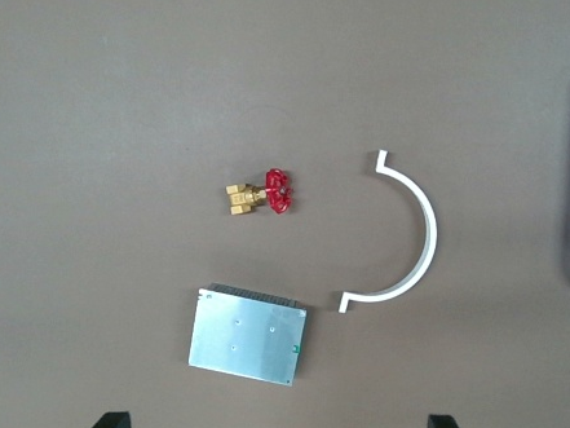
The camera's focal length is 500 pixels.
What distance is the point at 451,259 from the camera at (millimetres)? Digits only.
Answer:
599
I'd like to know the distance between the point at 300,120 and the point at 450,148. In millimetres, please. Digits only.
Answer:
180
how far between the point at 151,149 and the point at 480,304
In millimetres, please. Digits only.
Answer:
444
